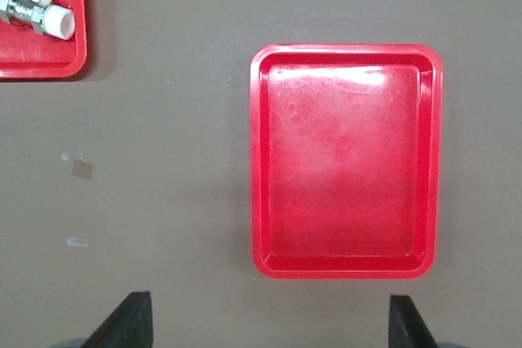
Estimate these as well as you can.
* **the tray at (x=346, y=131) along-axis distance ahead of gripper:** 0.431 metres.
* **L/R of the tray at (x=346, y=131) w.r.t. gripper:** Right.
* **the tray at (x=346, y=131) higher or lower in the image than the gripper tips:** Higher.
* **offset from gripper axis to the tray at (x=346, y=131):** Right by 0.080 metres, then up by 0.047 metres.
